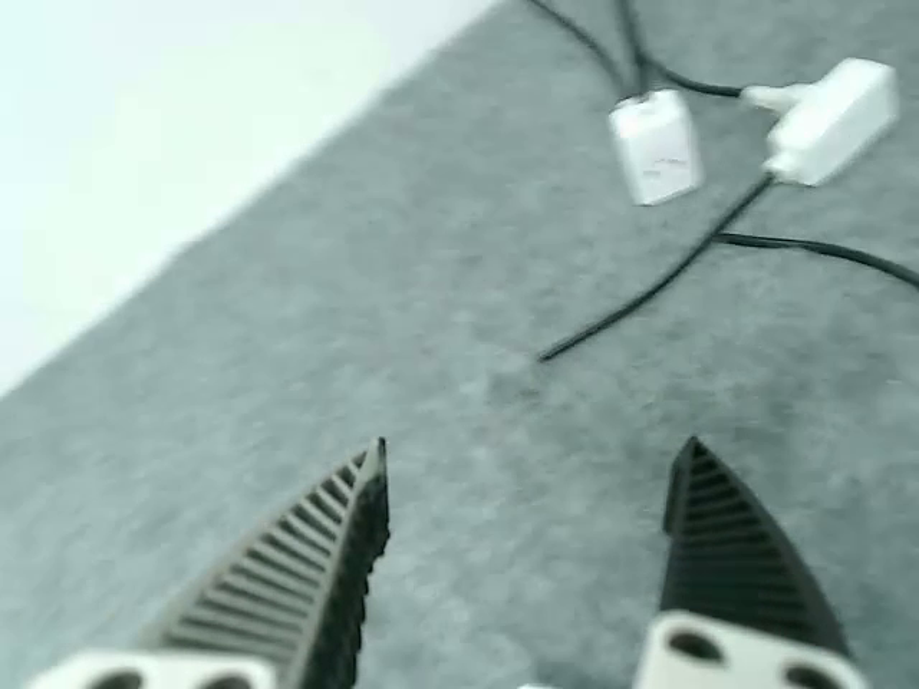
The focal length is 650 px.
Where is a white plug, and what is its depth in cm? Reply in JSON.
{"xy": [652, 129], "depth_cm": 28.2}
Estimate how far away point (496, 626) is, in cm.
25.9
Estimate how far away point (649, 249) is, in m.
0.311
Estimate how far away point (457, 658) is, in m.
0.259
